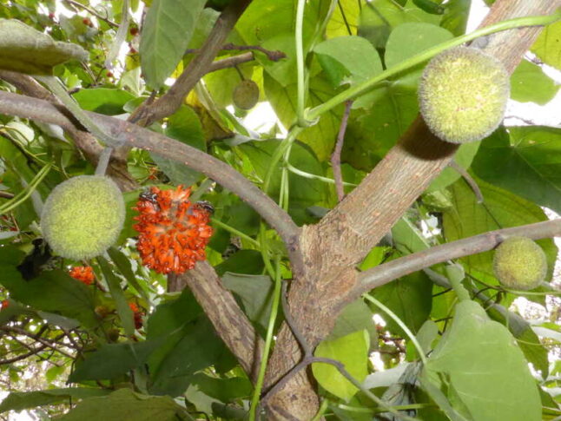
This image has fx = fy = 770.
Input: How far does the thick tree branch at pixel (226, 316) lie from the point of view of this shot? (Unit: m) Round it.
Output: 0.24 metres
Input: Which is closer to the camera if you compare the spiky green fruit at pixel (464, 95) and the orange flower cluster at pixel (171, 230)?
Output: The spiky green fruit
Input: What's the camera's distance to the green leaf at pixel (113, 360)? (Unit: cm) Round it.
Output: 29 centimetres
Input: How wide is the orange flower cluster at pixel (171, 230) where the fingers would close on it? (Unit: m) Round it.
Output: 0.02 metres
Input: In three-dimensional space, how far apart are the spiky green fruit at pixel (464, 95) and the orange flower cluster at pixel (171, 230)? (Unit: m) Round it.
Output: 0.11 metres
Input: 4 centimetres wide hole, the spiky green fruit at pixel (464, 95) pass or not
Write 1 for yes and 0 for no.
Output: 1
